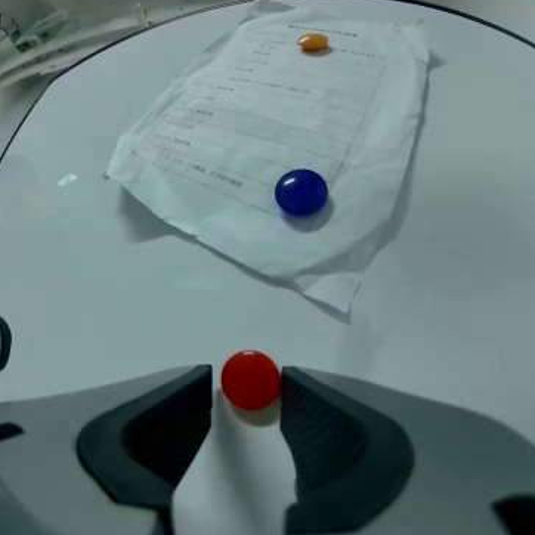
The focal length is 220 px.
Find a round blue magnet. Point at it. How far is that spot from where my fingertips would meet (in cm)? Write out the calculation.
Where the fingertips would meet: pixel (225, 368), depth ~ 10.7 cm
Round blue magnet: pixel (302, 191), depth ~ 11.5 cm
Forward = object depth - fingertip depth = 11.5 - 10.7 = 0.8 cm
Right of the fingertips ~ 4.1 cm
Down from the fingertips ~ -9.2 cm
Total distance = sqrt(forward**2 + right**2 + down**2) = sqrt(0.8**2 + 4.1**2 + (-9.2)**2) = 10.1 cm
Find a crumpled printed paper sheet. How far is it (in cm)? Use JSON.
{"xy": [257, 110], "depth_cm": 14.9}
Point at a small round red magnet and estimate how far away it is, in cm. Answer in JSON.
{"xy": [251, 380], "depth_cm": 11.2}
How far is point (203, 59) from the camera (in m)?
0.184
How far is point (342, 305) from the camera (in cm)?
10.6
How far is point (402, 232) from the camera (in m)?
0.105
